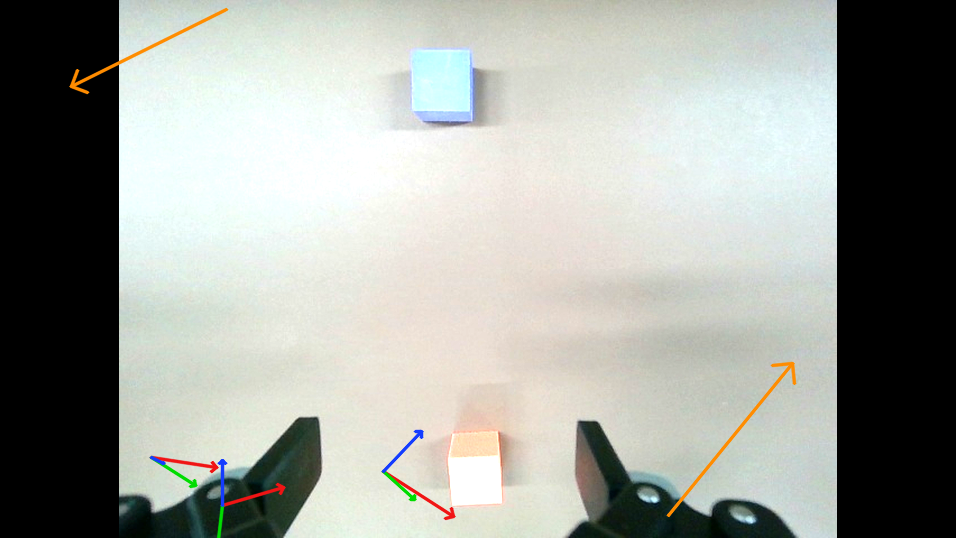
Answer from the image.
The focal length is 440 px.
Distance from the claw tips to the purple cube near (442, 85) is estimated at 37cm.
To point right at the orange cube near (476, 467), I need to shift 1cm to the right and 21cm down.
